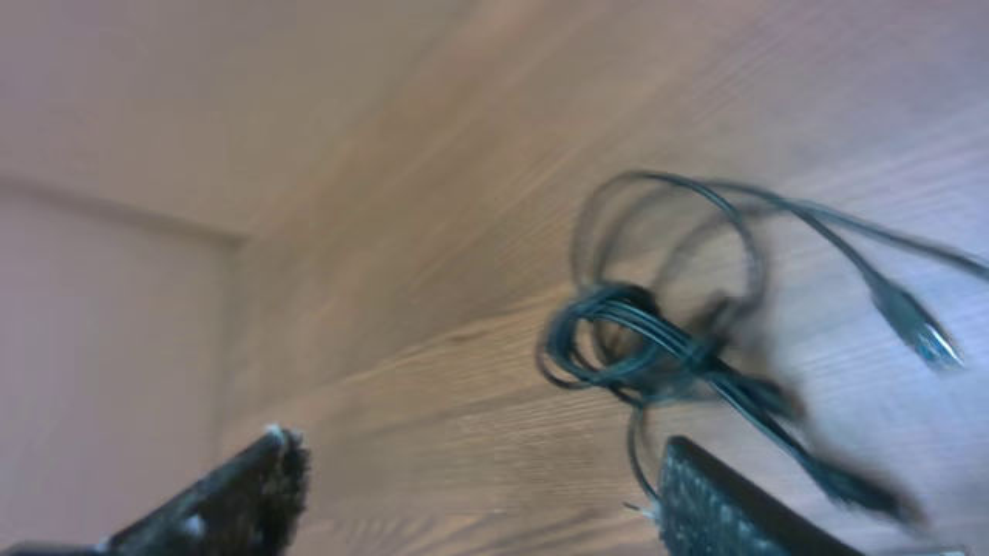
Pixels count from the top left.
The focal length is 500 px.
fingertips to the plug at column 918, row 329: 246 millimeters
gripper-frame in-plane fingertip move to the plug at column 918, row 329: right: 202 millimeters, down: 49 millimeters
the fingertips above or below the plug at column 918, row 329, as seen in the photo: below
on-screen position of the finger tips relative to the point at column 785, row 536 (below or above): above
